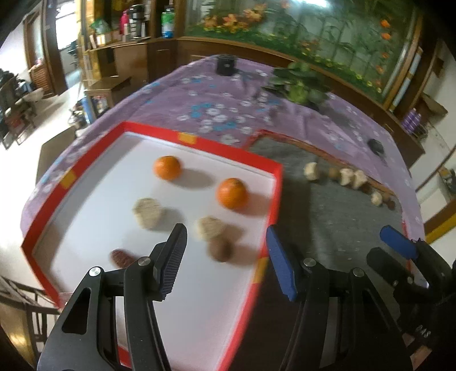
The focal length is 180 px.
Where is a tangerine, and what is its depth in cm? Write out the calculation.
Location: (167, 166)
Edge pixels: (167, 155), (167, 180)
Size in pixels = 180 - 155 = 25 px
Real size ≈ 2.8 cm
Depth = focal length * real size / size in pixels = 180 * 2.8 / 25 = 20.2 cm
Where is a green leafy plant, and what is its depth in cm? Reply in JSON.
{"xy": [296, 83], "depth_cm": 36.2}
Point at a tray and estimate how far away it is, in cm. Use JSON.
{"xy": [86, 219], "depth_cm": 15.9}
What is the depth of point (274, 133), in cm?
29.4
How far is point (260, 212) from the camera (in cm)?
19.9
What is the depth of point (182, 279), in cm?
14.3
